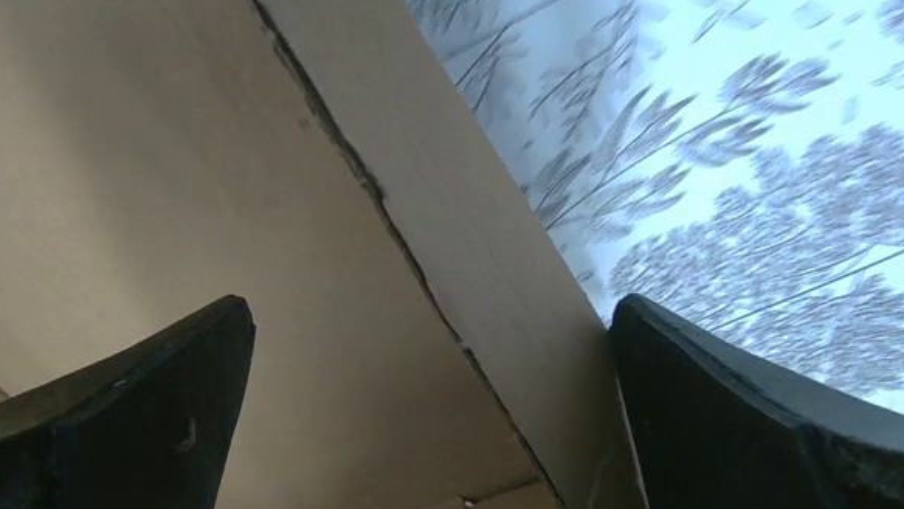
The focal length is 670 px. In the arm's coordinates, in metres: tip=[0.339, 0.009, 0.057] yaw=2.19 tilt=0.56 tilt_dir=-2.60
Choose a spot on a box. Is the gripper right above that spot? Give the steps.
Box: pixel (120, 114)
Spot straight below the gripper: (423, 231)
Gap right in the image ~ -0.079 m
Gap up in the image ~ 0.038 m
Image right, in the arm's axes = (cos(yaw), sin(yaw)) = (cos(2.19), sin(2.19)) = (-0.580, 0.814)
Image up, in the arm's axes = (-sin(yaw), cos(yaw)) = (-0.814, -0.580)
Move = gap right * image right + gap up * image up = -0.079 * (-0.580, 0.814) + 0.038 * (-0.814, -0.580) = (0.015, -0.086) m
Target = tip + move = (0.339, 0.009) + (0.015, -0.086) = (0.354, -0.077) m
Length of the move = sqrt(0.015**2 + (-0.086)**2) = 0.087 m
Lined up (within 0.02 m)? 0.087 >= 0.02, so no
